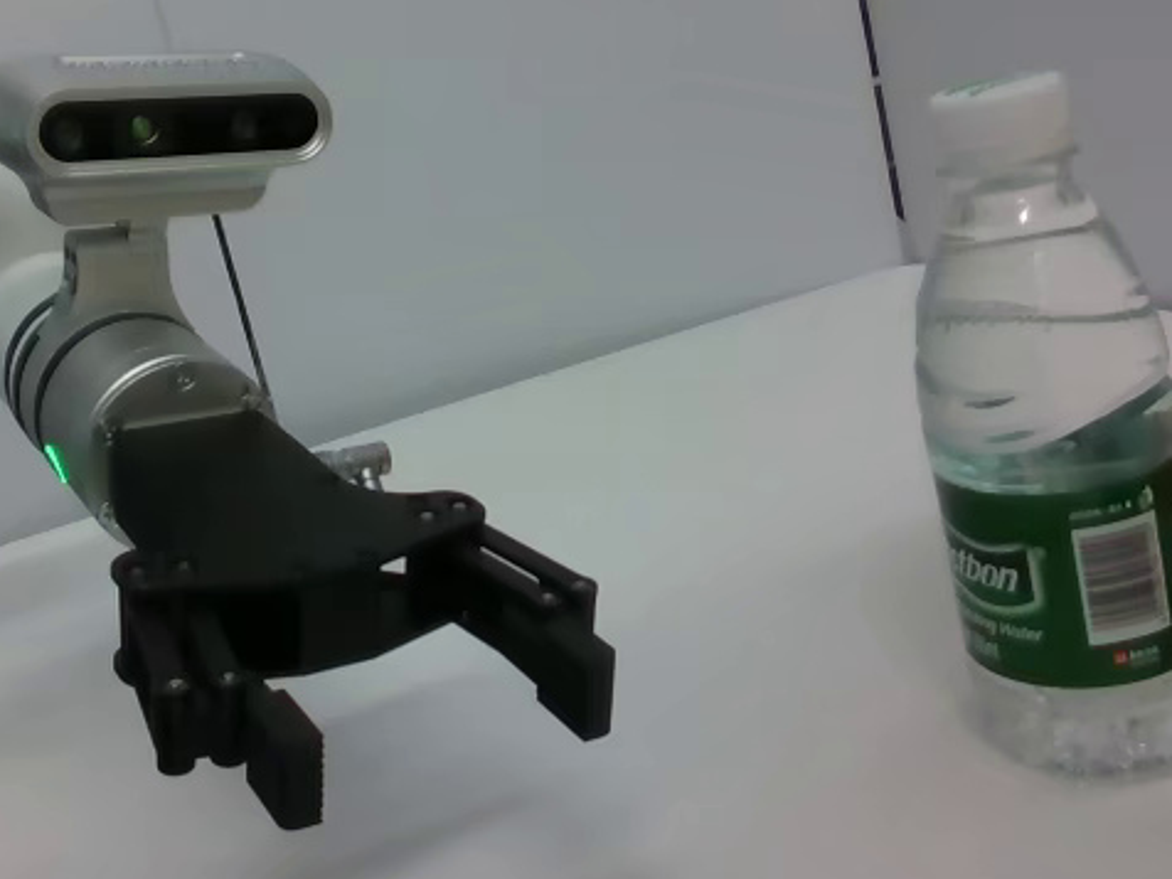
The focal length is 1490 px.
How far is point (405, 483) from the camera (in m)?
0.752
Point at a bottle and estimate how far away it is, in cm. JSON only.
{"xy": [1057, 456], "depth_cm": 35.8}
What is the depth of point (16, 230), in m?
0.516
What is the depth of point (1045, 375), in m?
0.356
